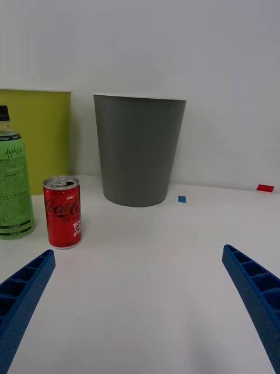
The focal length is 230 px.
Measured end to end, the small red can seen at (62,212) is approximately 11.2 cm.
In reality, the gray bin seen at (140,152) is 17.0 cm wide.
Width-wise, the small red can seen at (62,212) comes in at 5.0 cm.
